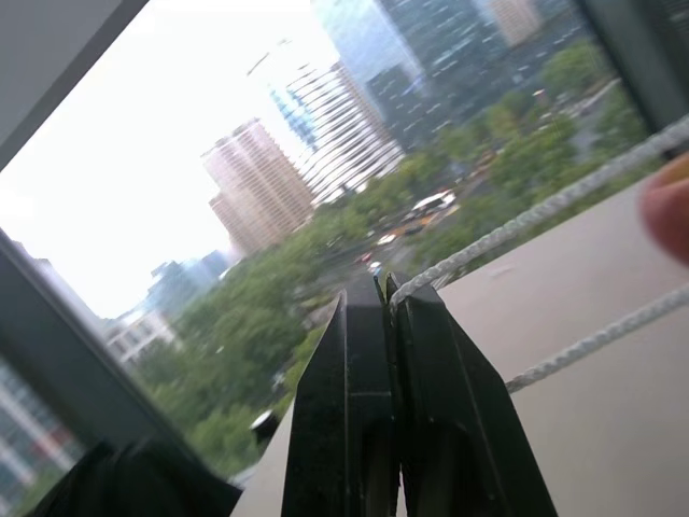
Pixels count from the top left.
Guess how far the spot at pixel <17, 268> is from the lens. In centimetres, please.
126.6 centimetres
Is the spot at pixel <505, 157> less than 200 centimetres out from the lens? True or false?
true
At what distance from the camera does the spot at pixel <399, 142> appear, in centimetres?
102.1 centimetres
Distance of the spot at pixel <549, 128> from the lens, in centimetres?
96.9 centimetres
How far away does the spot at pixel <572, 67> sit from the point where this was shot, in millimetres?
926 millimetres
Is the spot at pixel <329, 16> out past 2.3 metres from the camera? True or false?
false
